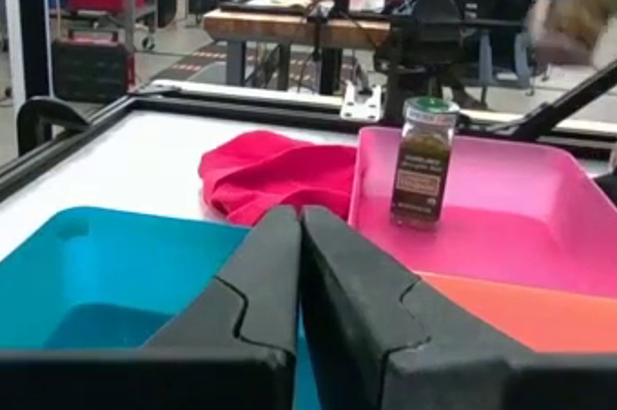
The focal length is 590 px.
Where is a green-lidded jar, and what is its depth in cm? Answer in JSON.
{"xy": [423, 164], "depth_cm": 49.5}
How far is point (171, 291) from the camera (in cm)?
39.9
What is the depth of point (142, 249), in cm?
40.3
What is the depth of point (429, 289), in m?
0.072
